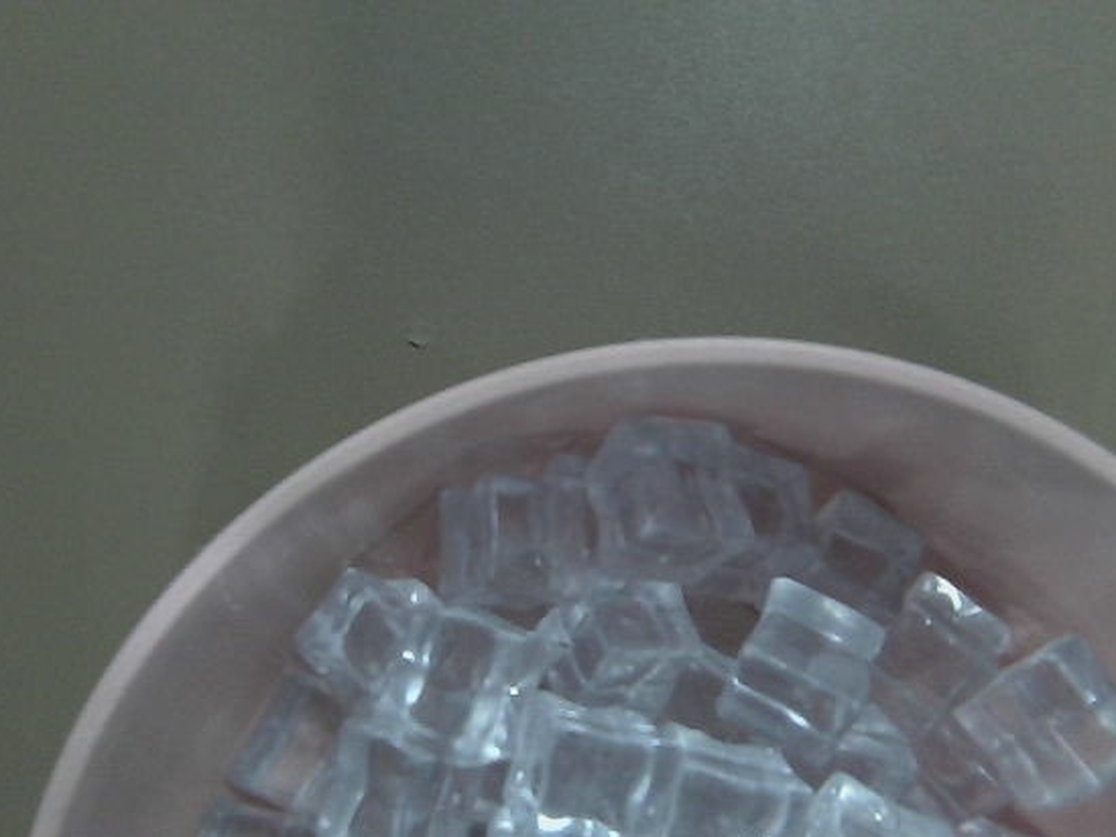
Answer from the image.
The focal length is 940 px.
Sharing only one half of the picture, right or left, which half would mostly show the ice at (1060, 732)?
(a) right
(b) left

(a)

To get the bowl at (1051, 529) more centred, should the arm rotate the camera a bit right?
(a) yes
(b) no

(a)

